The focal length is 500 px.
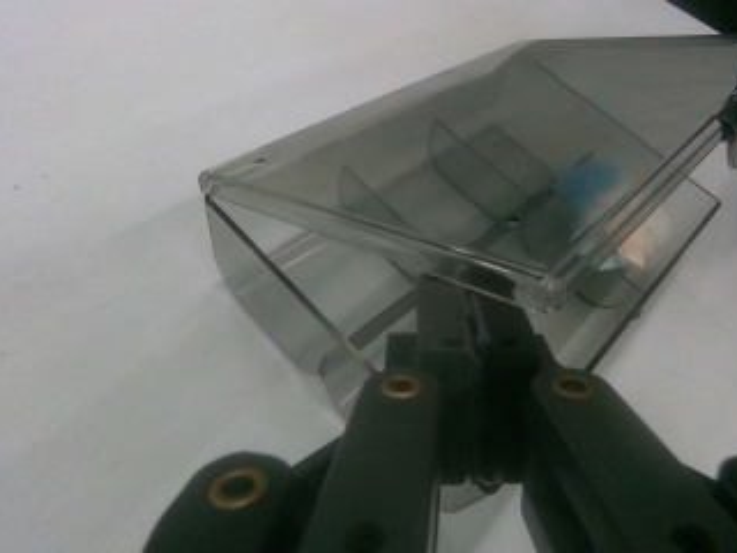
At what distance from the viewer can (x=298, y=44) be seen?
288mm

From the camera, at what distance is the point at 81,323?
0.17 meters

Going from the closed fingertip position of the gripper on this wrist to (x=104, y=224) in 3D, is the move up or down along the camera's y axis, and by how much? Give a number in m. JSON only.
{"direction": "up", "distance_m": 0.026}

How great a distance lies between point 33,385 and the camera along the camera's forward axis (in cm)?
16.1

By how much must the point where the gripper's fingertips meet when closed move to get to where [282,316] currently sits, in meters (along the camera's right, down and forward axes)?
(-0.047, 0.007, 0.052)

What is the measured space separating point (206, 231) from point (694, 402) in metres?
0.22

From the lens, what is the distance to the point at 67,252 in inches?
7.43

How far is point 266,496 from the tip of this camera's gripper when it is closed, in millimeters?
66

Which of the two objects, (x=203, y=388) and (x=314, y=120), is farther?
(x=314, y=120)

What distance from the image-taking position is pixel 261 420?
0.547ft

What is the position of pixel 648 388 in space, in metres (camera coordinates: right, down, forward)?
(0.118, 0.047, 0.201)

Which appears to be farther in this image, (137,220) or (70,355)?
(137,220)

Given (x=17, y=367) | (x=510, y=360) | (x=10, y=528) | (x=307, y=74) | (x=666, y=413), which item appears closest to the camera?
(x=510, y=360)

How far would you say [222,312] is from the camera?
186mm

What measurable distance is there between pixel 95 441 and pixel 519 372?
0.14 m

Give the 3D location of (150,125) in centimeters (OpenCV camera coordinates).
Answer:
(-9.7, -6.8, 23.1)

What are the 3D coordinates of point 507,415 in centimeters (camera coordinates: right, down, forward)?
(2.1, 2.1, 7.3)

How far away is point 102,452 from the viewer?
0.15m

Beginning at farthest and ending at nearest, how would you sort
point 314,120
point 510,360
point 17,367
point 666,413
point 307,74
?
point 307,74 > point 314,120 > point 666,413 > point 17,367 > point 510,360

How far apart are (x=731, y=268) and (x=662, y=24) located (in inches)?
11.03

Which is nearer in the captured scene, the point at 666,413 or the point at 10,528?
the point at 10,528

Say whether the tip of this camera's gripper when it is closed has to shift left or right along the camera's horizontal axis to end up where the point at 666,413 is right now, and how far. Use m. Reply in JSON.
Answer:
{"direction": "right", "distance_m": 0.104}

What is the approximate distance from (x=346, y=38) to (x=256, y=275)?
0.20 metres

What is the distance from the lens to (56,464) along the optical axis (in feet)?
0.49

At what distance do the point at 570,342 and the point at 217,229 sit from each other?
0.478ft

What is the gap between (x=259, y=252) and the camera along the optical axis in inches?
5.95

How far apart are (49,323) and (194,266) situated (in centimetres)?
4.9
